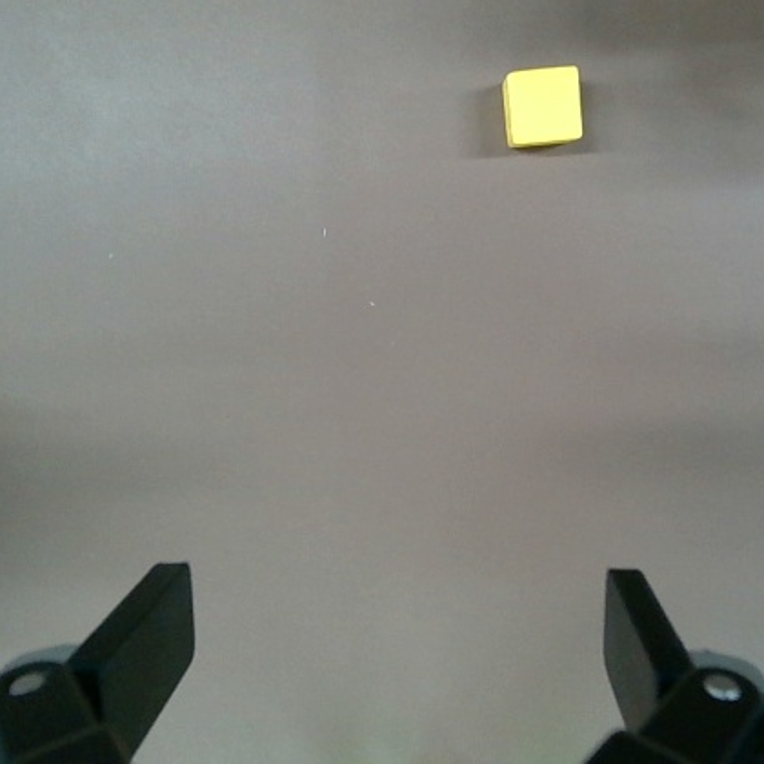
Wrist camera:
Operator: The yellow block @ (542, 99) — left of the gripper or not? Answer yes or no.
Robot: no
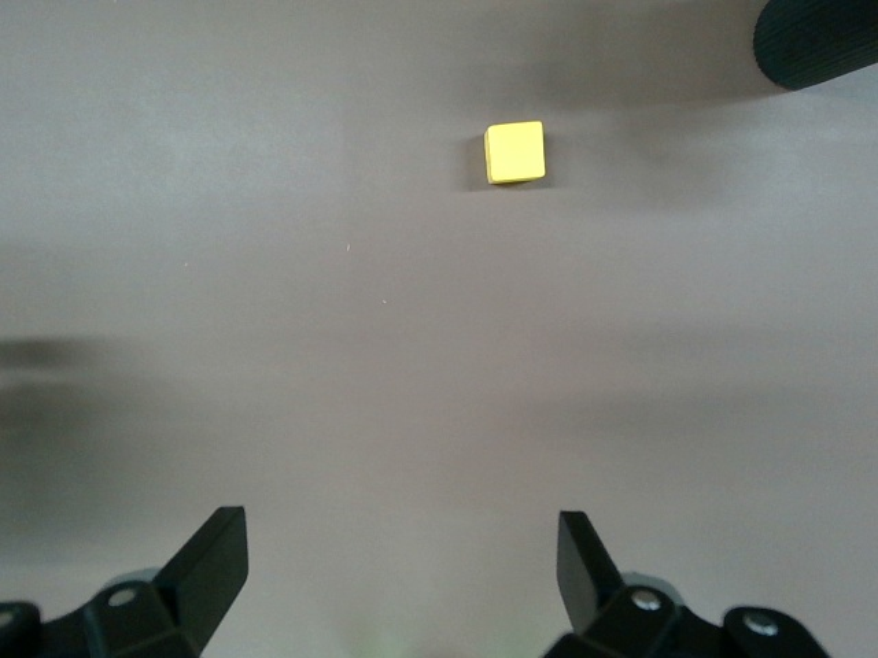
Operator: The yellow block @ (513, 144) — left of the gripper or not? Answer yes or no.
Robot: no
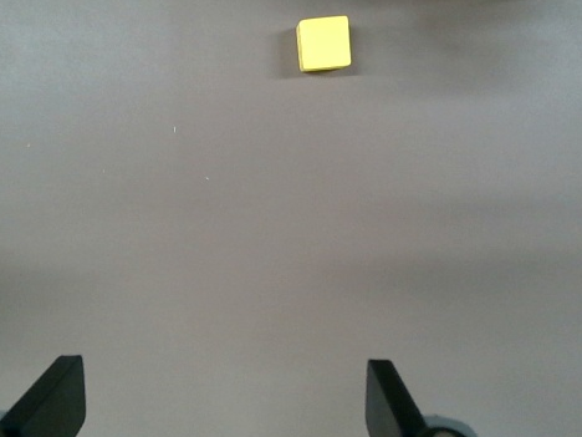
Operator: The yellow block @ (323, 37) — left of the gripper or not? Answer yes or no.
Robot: no
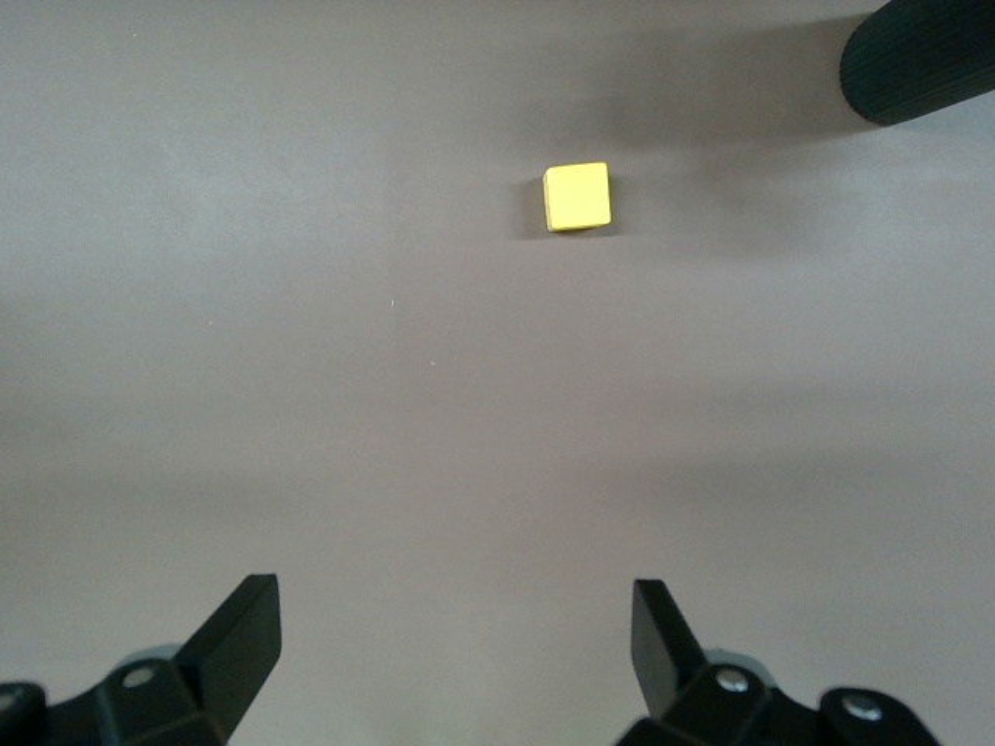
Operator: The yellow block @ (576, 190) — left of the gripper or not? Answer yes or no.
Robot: no
